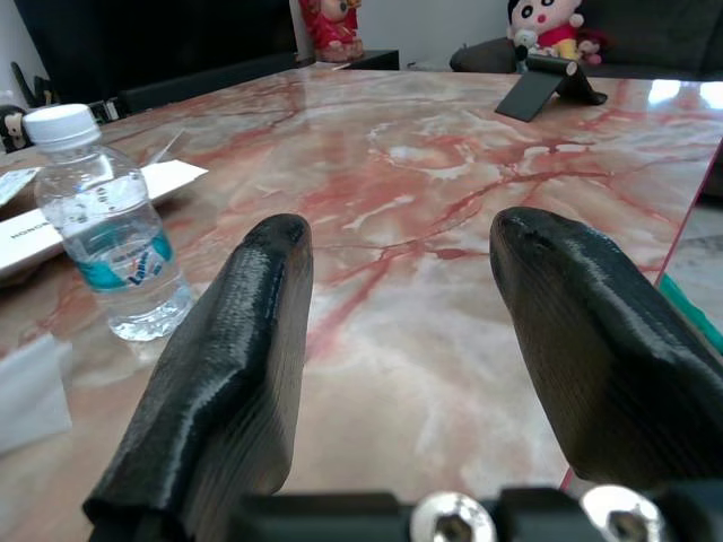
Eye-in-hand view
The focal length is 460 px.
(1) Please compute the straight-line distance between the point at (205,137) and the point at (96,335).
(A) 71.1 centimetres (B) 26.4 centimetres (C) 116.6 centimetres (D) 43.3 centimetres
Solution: (D) 43.3 centimetres
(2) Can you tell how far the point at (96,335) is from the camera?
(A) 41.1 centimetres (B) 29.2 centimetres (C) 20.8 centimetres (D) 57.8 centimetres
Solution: (B) 29.2 centimetres
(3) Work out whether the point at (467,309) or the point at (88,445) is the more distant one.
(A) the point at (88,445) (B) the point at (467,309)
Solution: (B) the point at (467,309)
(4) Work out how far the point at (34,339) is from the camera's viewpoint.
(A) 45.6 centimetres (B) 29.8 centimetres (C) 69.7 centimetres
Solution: (B) 29.8 centimetres
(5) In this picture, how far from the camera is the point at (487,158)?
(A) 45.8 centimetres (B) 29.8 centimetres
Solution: (A) 45.8 centimetres
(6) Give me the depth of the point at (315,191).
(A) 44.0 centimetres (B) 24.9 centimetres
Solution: (A) 44.0 centimetres
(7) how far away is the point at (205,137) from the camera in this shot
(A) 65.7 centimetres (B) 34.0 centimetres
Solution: (A) 65.7 centimetres
